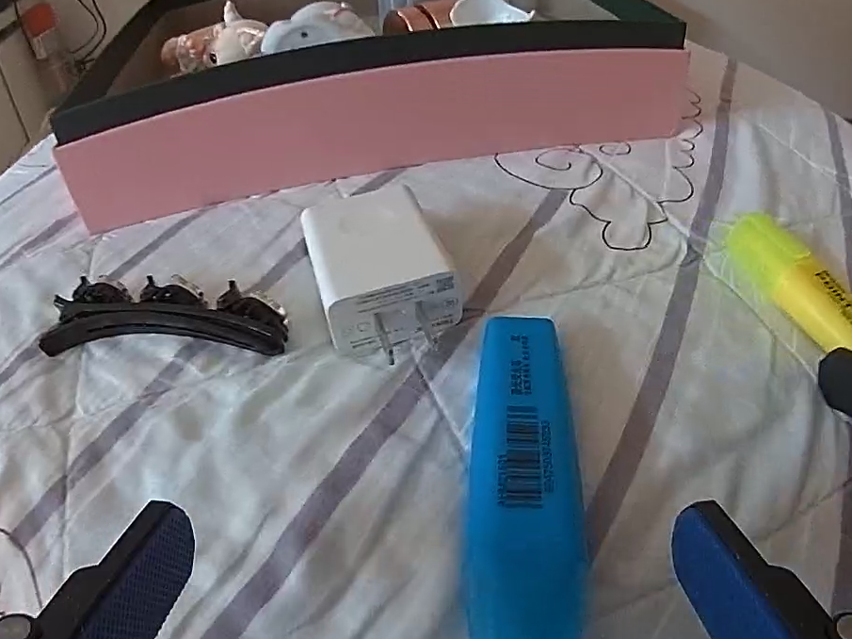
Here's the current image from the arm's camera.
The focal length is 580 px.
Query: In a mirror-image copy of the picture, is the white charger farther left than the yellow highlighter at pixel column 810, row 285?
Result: No.
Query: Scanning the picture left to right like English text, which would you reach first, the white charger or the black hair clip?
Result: The black hair clip.
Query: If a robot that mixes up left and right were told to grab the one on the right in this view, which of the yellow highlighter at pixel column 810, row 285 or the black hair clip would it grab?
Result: The black hair clip.
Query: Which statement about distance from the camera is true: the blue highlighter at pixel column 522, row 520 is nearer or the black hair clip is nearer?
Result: The blue highlighter is nearer.
